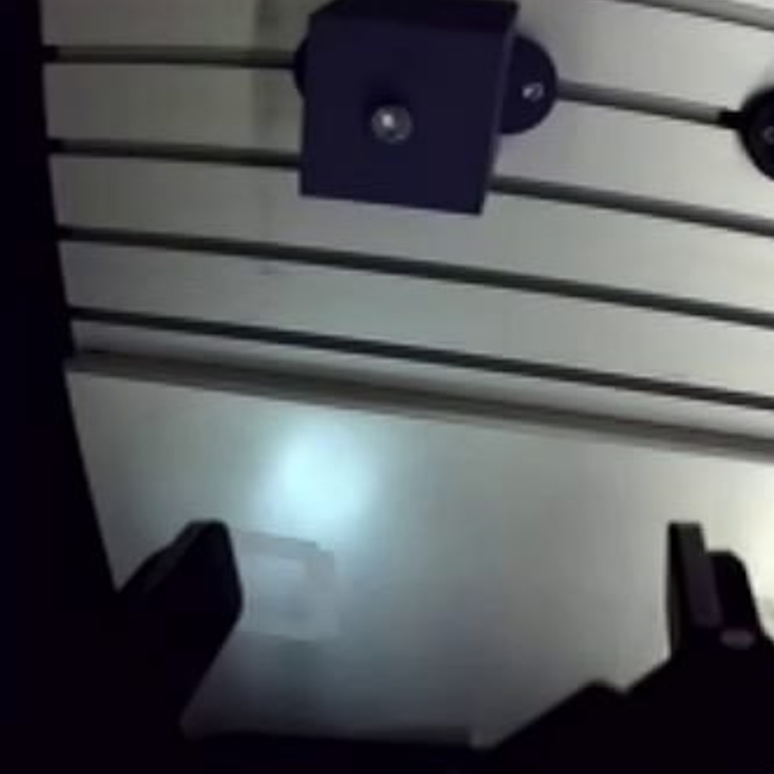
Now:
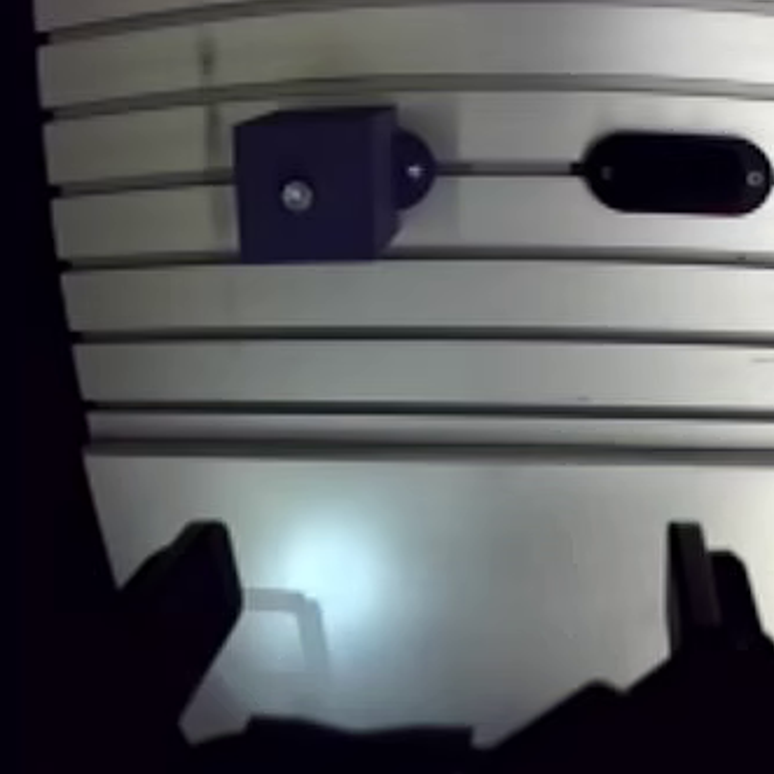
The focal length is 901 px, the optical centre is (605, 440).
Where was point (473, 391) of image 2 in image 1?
[552, 352]
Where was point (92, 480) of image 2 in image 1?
[74, 399]
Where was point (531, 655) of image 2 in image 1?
[563, 628]
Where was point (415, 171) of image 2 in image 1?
[532, 91]
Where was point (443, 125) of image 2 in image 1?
[572, 35]
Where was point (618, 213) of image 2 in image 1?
[767, 181]
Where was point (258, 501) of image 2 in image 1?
[270, 441]
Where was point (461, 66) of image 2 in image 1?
out of view
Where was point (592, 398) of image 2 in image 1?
[689, 377]
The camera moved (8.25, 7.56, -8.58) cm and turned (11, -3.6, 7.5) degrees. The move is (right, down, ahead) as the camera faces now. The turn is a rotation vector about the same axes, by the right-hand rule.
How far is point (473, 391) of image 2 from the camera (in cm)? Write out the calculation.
In image 1: (552, 352)
Lens distortion: small
With the camera's turn undone = (552, 352) rotated by (-11, 3.6, -7.5) degrees = (609, 529)
Shift in y = 529 − 391 = 138 px
Pixels from centre = 529 − 440 = 89 px
Depth = (focal length × move down − pixels from centre × move ahead) ÷ shift = (901 × 7.56 − 89 × (-8.58)) ÷ 138 = (6811.56 − (-763.62)) ÷ 138 = 7575.18 ÷ 138 = 54.9 cm
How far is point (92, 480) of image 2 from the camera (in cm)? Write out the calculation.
In image 1: (74, 399)
Lens distortion: too large to triangulate
Estimated depth ≈ 55.0 cm
